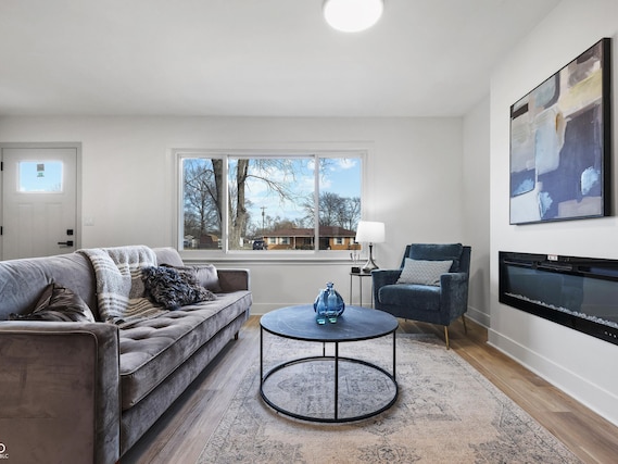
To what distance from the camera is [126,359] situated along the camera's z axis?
141 cm

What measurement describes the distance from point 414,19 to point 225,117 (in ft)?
8.43

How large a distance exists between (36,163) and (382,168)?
14.0 ft

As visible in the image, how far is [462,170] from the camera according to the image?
3965 mm

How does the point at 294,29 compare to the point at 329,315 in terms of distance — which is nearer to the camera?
the point at 329,315

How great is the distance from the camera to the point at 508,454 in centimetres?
137

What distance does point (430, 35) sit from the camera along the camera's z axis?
2.36 m

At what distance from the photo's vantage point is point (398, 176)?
3999mm

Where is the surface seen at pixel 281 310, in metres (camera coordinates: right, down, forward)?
(-0.18, 0.53, 2.21)

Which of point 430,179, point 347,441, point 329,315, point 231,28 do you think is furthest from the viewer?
point 430,179

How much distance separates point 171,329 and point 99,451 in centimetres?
67

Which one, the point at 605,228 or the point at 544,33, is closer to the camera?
the point at 605,228

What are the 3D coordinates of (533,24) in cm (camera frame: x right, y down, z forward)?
(156, -144, 221)

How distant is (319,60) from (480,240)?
2.47 m

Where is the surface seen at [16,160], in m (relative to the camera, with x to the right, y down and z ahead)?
(-3.57, -0.88, 4.18)

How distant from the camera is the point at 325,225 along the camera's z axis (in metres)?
4.14

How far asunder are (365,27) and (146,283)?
2.34 metres

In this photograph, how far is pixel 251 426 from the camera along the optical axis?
1.63 m

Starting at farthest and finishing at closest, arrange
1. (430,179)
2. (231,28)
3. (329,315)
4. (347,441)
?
(430,179) → (231,28) → (329,315) → (347,441)

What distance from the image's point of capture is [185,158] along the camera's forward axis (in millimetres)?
4148

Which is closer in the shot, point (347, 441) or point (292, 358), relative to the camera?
point (347, 441)

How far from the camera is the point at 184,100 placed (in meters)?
3.61

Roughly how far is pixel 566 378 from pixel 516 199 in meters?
1.22
